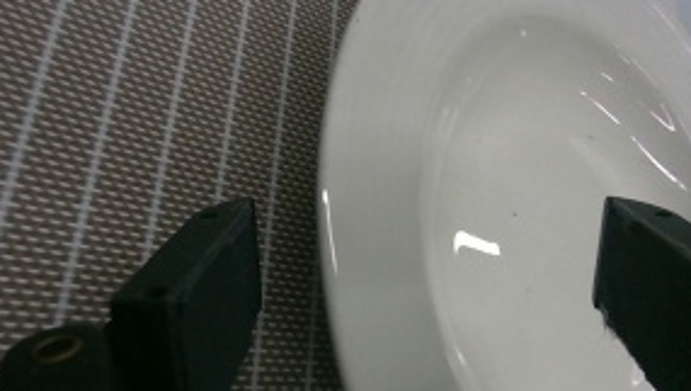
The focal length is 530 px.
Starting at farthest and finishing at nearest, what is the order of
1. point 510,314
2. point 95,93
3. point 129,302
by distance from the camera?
point 510,314, point 95,93, point 129,302

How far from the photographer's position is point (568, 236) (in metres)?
0.17

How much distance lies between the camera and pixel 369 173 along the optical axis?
102mm

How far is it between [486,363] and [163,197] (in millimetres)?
91

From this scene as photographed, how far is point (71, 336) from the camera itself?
0.212 ft

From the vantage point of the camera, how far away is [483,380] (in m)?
0.14

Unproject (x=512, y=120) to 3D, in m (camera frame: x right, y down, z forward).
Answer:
(0.054, -0.024, 0.166)

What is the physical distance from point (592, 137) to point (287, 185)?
12.1 centimetres

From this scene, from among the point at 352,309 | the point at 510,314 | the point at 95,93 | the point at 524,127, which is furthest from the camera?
the point at 524,127

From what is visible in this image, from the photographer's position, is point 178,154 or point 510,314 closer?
point 178,154

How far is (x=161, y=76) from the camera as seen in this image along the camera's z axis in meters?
0.12

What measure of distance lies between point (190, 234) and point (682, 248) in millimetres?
73

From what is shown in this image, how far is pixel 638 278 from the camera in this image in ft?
0.27

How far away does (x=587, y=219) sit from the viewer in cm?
17.9

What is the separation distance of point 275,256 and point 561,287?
95 mm

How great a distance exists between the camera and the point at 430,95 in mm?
123

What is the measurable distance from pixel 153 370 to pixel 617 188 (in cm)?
17.8

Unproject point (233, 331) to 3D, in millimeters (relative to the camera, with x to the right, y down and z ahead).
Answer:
(-17, 21, 82)

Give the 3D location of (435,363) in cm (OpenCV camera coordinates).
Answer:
(1.8, 3.3, 10.2)

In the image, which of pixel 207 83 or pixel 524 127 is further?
pixel 524 127

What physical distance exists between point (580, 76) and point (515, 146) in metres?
0.04

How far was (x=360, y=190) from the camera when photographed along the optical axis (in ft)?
0.32

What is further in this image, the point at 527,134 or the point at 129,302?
the point at 527,134
